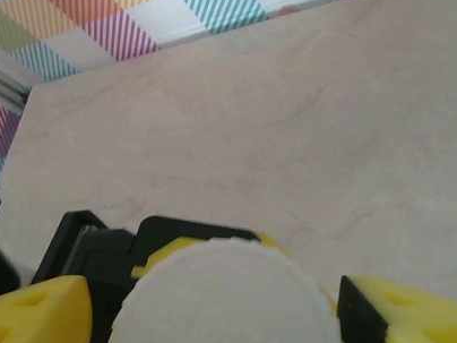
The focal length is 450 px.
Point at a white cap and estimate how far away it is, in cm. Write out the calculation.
Pixel: (224, 322)
Endpoints: (115, 319), (336, 319)
Size in the image = 336 - 115 = 221 px
Physical size ~ 3.9 cm
Depth = focal length * physical size / size in the image = 450 * 3.9 / 221 = 7.9 cm
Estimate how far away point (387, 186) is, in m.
0.384
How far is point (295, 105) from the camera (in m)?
0.474
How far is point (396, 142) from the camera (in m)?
0.398
